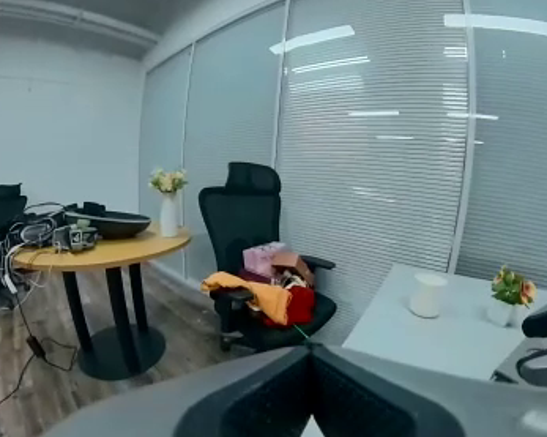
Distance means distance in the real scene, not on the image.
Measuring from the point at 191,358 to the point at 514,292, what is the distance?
152.2 cm

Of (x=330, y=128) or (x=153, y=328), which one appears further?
(x=153, y=328)

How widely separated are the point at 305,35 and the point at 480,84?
101.7 centimetres

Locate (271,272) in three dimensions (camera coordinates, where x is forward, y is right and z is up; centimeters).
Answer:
(119.7, -1.1, -27.3)

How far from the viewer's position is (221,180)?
1783 mm

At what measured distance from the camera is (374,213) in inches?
43.58

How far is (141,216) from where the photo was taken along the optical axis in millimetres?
1260

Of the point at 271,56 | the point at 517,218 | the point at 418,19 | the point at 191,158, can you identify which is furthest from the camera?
the point at 191,158

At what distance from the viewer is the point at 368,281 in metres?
1.15

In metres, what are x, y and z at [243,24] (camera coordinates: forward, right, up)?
(1.550, -0.266, 1.464)

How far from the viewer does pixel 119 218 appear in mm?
1249

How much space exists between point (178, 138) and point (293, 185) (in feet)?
4.38

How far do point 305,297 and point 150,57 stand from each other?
3126 mm

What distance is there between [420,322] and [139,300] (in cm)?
157.3

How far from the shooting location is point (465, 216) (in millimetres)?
847

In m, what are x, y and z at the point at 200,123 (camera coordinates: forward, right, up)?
(1.887, -0.602, 0.772)

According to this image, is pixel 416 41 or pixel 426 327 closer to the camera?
pixel 426 327

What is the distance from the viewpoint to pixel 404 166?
1.00 m

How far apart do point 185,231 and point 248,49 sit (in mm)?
1322

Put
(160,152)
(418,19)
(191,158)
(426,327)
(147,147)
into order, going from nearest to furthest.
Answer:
(426,327)
(418,19)
(191,158)
(160,152)
(147,147)

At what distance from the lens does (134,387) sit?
3.271 ft

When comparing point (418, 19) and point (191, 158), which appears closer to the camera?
point (418, 19)

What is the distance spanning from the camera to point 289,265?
113.0 centimetres
